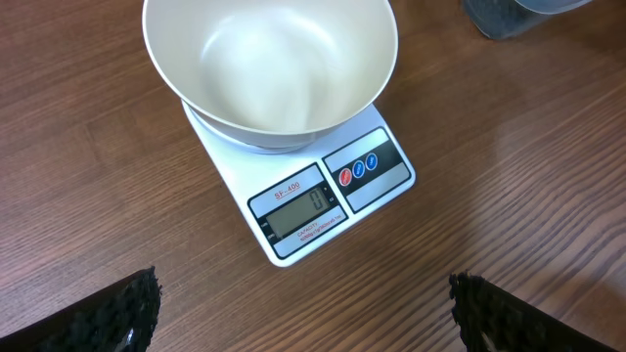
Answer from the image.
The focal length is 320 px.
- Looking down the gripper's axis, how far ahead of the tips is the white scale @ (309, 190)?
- 6.4 inches
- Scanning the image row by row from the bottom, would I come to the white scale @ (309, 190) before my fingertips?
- no
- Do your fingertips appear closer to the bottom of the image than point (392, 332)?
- no
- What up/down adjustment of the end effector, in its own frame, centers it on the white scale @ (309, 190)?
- down 2.2 inches
